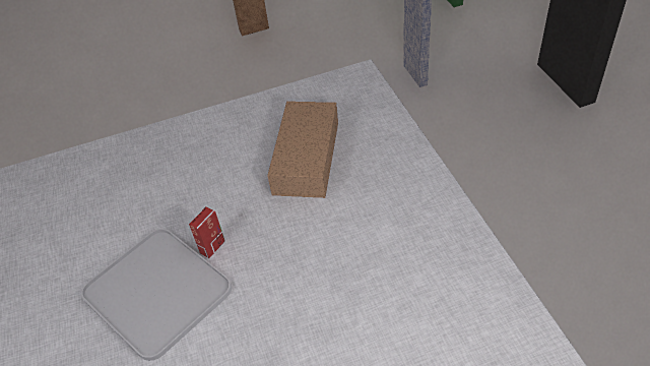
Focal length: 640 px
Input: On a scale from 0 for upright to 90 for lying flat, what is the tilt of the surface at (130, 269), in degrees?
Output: 90°
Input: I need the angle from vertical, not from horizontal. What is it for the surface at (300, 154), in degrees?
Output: 90°
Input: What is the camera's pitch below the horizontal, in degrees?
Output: 48°
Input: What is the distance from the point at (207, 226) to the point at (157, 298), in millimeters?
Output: 137 mm
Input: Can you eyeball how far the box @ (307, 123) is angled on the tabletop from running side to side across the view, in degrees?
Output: 82°
